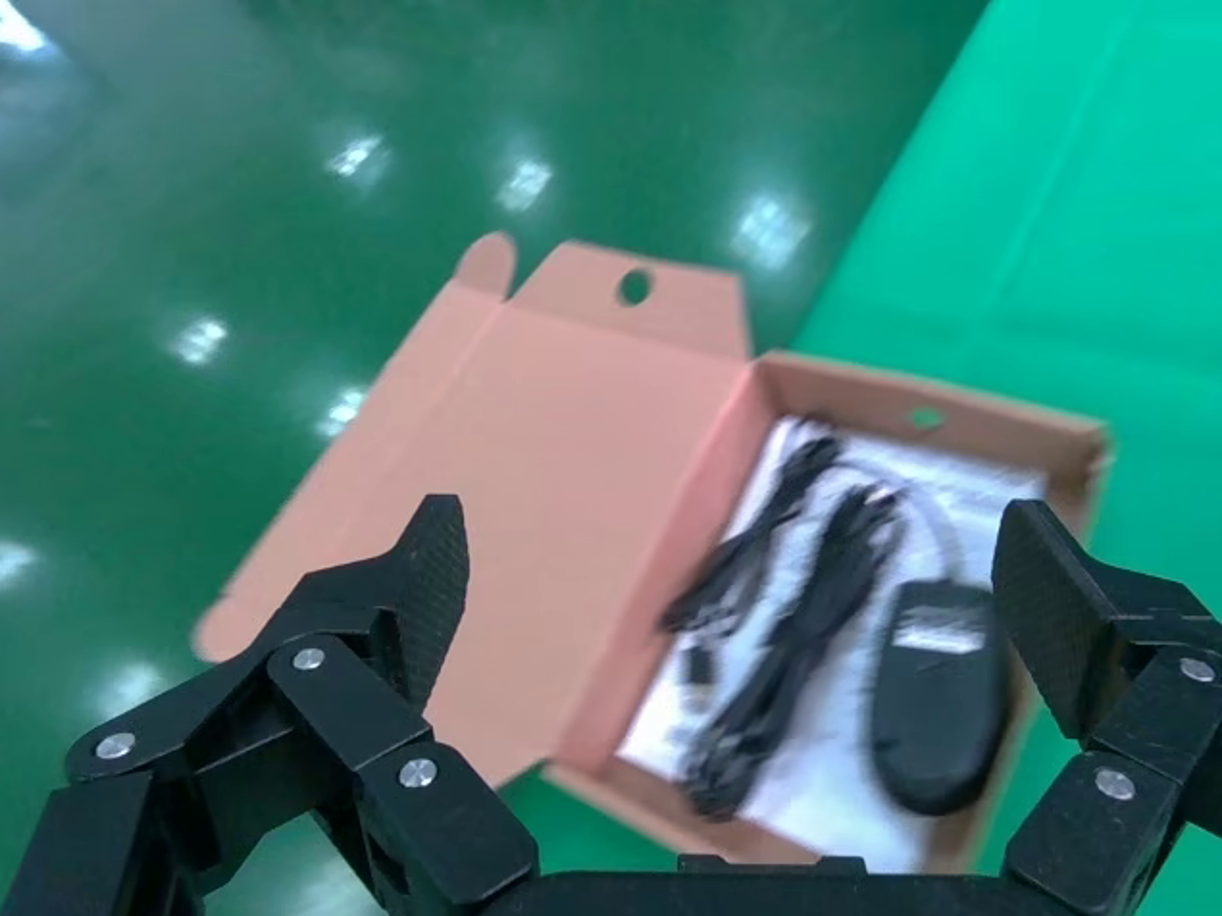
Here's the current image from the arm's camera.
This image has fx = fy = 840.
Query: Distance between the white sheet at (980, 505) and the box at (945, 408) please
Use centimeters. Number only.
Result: 5.0
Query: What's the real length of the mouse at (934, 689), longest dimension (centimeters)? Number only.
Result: 10.0
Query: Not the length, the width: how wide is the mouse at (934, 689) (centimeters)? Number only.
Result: 5.8
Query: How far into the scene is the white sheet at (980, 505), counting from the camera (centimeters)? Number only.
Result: 40.4
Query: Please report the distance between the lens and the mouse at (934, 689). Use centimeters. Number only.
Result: 35.8
